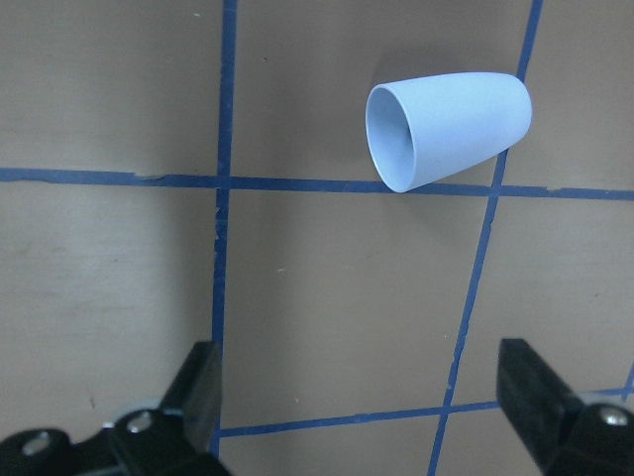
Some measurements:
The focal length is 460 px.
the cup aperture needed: 2.6 inches
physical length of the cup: 4.7 inches
